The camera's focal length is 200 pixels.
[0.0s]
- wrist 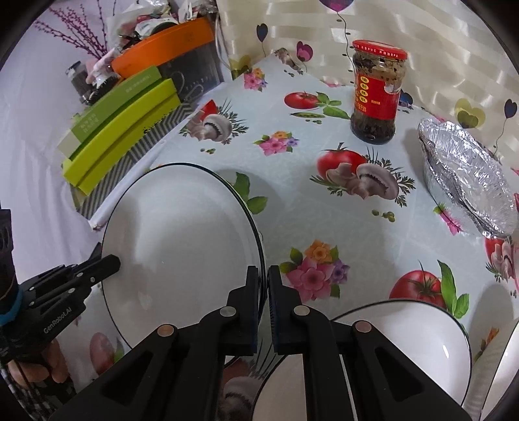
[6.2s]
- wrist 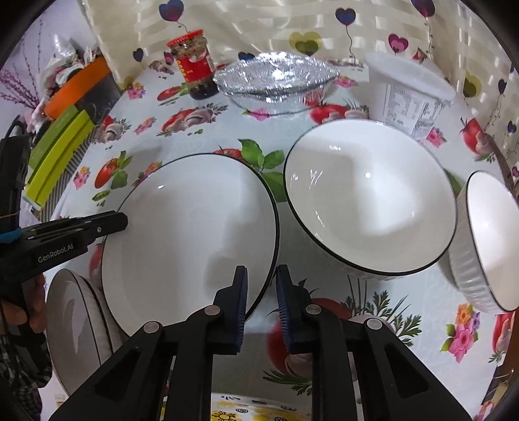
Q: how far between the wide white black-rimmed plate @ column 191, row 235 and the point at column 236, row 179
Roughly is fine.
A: 7 centimeters or so.
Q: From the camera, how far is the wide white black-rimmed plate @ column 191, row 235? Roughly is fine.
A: Somewhere near 18 centimeters.
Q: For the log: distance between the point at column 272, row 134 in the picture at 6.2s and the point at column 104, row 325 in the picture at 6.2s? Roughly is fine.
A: Just about 27 centimeters.
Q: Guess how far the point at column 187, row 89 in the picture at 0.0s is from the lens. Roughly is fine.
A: It's about 39 centimeters away.
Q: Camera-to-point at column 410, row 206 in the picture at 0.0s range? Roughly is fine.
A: It's about 17 centimeters away.
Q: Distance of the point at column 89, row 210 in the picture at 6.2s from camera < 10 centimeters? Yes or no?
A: No.
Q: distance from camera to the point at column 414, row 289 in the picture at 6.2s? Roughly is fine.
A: About 12 centimeters from the camera.
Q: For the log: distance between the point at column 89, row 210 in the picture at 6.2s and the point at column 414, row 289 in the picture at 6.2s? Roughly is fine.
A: approx 43 centimeters
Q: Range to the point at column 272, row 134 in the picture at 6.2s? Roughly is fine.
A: 22 centimeters.
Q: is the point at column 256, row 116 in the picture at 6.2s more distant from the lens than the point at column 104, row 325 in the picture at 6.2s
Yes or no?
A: Yes.
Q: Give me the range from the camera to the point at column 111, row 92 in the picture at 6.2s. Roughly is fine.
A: Maybe 42 centimeters.
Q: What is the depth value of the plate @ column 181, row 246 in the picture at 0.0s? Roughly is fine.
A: Maybe 17 centimeters.
